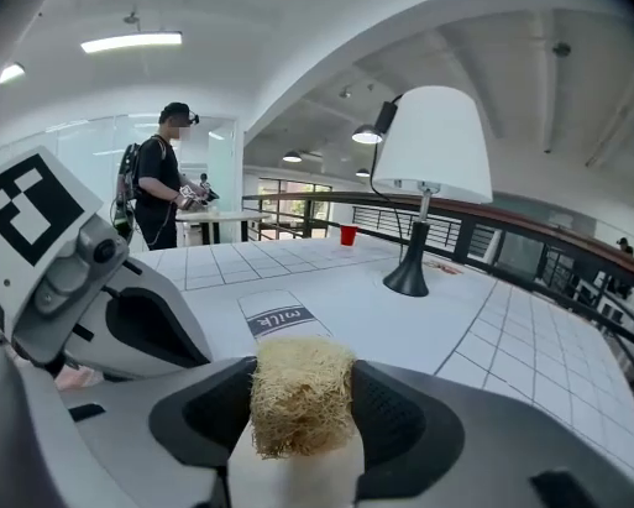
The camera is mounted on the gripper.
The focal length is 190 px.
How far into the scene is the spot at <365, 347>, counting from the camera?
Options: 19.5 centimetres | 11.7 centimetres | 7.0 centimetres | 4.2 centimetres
19.5 centimetres

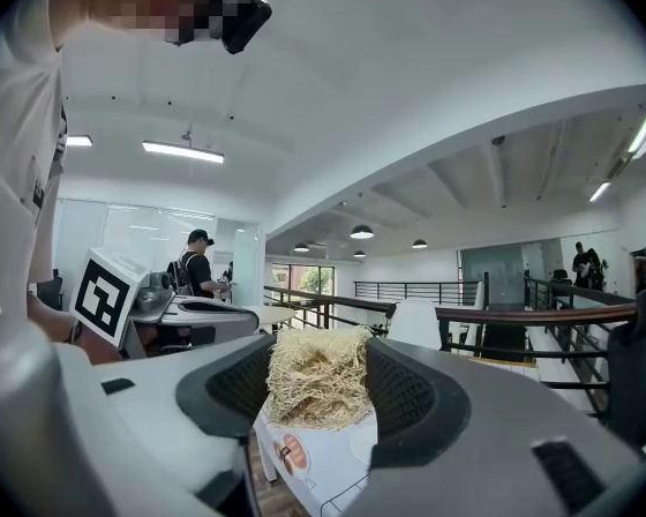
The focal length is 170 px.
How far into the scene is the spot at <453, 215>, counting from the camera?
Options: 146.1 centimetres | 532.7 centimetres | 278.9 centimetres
532.7 centimetres

